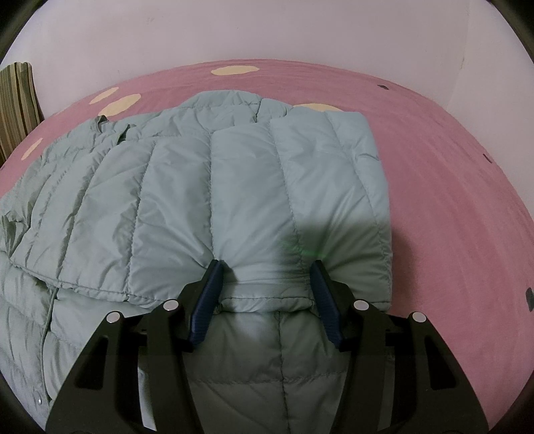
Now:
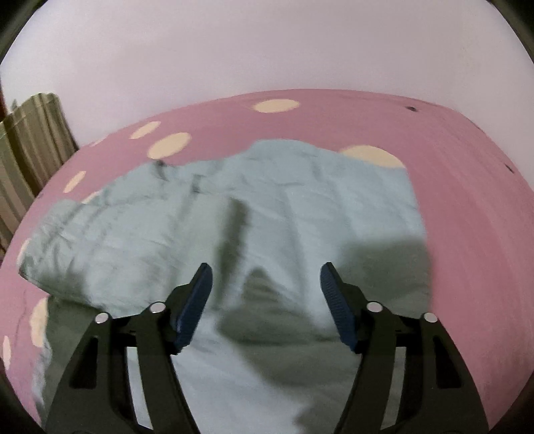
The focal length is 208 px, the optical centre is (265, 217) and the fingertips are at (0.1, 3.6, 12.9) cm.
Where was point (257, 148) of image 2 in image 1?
[196, 97]
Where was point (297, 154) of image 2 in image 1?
[236, 101]
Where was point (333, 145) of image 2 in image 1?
[286, 101]
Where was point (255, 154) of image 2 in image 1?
[193, 103]
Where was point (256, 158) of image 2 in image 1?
[193, 106]
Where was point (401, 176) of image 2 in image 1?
[357, 121]
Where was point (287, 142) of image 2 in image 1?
[228, 92]
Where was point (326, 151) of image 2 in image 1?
[271, 100]
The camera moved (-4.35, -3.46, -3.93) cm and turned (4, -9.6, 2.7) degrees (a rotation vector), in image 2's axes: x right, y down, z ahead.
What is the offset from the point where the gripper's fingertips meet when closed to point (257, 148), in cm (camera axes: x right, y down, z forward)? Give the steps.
In image 1: (196, 97)
Lens distortion: too large to triangulate
Estimated depth ≈ 28.5 cm
Right of the camera ≈ -1.2 cm
Down from the camera ≈ -9.9 cm
From the fingertips = (right, down, depth) - fingertips = (-1.2, -9.9, 28.5) - (0.1, 3.6, 12.9) = (-1.3, -13.5, 15.6) cm
Between the fingers? no
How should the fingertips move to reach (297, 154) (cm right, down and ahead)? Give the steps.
In image 1: (236, 101)
Lens distortion: too large to triangulate
Estimated depth ≈ 26.6 cm
Right of the camera ≈ 4.3 cm
Down from the camera ≈ -8.4 cm
From the fingertips = (right, down, depth) - fingertips = (4.3, -8.4, 26.6) - (0.1, 3.6, 12.9) = (4.2, -12.0, 13.7) cm
Between the fingers? no
